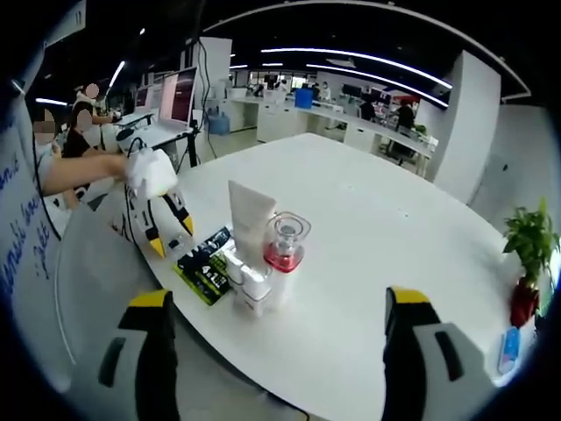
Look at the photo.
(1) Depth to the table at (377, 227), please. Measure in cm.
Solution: 43.6 centimetres.
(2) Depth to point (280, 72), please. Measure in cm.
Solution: 461.8 centimetres.
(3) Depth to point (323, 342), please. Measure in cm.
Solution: 21.3 centimetres.
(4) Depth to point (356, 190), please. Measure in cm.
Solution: 58.4 centimetres.
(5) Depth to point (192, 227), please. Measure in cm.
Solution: 34.2 centimetres.
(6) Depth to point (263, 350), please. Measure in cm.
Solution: 19.9 centimetres.
